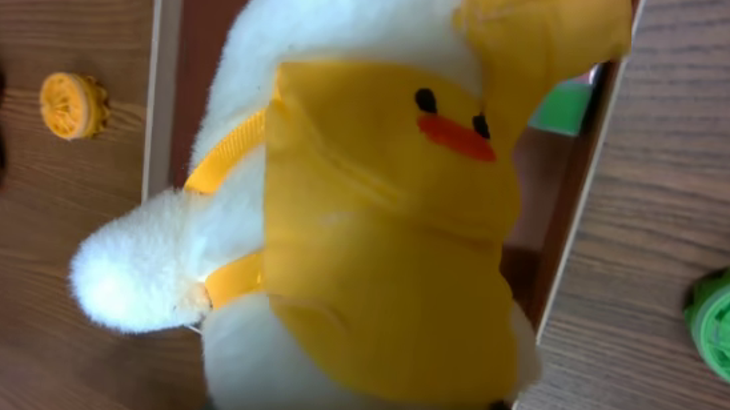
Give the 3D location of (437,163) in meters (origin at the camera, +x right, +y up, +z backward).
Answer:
(0.012, 0.007, -0.072)

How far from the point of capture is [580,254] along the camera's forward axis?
0.227 m

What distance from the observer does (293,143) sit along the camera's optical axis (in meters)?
0.070

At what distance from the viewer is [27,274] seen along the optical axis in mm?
428

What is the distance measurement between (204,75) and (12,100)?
0.298m

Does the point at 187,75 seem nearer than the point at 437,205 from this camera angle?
No

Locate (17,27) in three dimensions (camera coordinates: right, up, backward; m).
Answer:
(-0.308, 0.158, -0.366)

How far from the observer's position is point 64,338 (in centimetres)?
42.1

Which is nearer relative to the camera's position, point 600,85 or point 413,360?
point 413,360

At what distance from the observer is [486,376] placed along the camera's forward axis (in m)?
0.066

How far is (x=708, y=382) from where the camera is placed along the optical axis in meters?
0.215

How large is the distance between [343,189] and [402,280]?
1.6 centimetres

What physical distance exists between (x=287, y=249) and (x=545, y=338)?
0.718 feet

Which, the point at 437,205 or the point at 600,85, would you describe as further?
the point at 600,85

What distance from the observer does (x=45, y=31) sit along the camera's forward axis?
1.155 ft

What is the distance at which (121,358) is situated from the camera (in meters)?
0.390

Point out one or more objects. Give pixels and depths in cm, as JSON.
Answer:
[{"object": "duck", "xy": [368, 196], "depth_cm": 6.7}]

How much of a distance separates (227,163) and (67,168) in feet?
1.252
